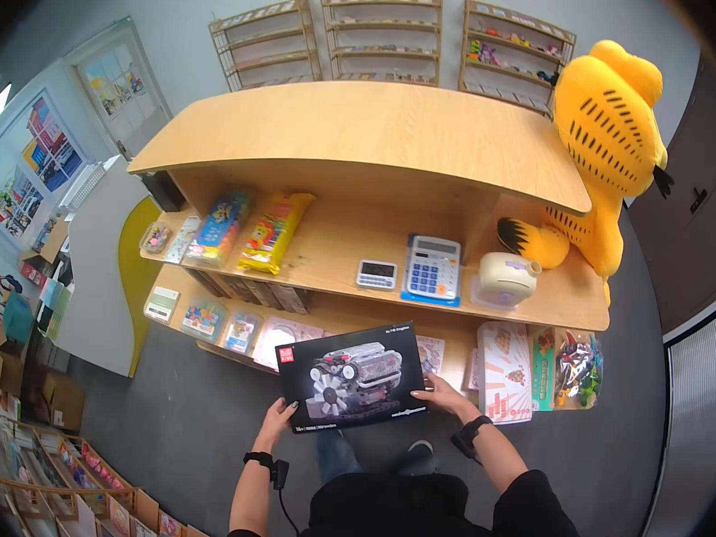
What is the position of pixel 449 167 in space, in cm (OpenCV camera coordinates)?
(15.2, -17.0, 42.0)

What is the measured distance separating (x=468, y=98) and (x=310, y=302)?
2.632 ft

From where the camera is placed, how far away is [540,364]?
0.762 meters

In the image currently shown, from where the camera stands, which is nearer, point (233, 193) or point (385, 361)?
point (385, 361)

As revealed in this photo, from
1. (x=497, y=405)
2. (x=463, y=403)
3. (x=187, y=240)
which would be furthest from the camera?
(x=187, y=240)

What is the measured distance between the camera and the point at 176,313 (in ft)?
3.089

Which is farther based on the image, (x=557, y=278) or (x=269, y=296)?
(x=269, y=296)

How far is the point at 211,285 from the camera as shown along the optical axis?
0.909 metres

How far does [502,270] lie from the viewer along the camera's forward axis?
51.0 cm

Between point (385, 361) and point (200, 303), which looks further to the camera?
point (200, 303)

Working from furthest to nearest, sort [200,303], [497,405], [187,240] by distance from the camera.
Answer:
[200,303] > [187,240] > [497,405]

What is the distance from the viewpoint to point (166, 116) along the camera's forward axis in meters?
2.155

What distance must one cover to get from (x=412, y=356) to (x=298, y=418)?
295mm

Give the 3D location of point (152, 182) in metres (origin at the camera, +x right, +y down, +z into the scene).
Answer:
(-0.691, -0.302, 0.708)

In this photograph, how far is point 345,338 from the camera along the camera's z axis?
587 mm

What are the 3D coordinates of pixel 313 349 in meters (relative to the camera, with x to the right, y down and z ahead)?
(-0.097, 0.178, 0.581)

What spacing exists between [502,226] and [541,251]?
0.122 metres

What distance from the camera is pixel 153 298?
3.226 feet

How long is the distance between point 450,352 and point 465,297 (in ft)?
0.935

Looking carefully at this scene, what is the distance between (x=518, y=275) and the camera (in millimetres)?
497

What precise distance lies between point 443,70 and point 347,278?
7.391 ft

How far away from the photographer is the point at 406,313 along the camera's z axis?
872 millimetres

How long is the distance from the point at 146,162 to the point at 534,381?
4.543 feet
